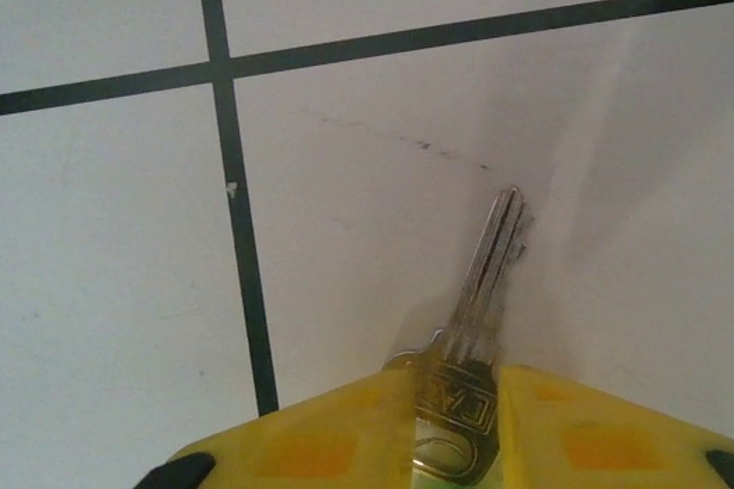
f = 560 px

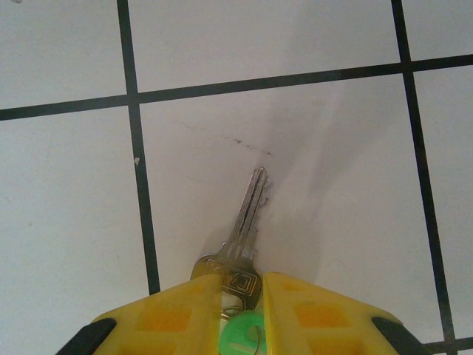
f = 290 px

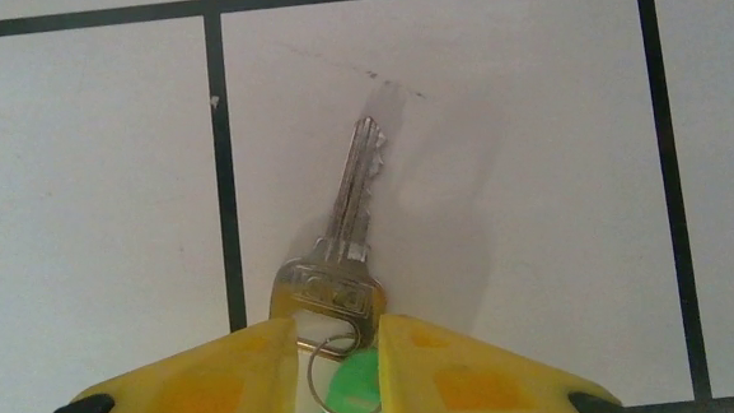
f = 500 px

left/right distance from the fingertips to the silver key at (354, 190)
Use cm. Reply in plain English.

The sideways correction needed to align the end effector with the silver key at (354, 190) is 0.4 cm right.

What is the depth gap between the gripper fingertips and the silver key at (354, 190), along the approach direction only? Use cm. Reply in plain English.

Looking down the gripper's axis, the fingertips are behind the silver key at (354, 190) by 2.9 cm.

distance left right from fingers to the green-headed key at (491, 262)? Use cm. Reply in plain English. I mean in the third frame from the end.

Measured left/right from the fingertips, the green-headed key at (491, 262) sits 0.6 cm right.

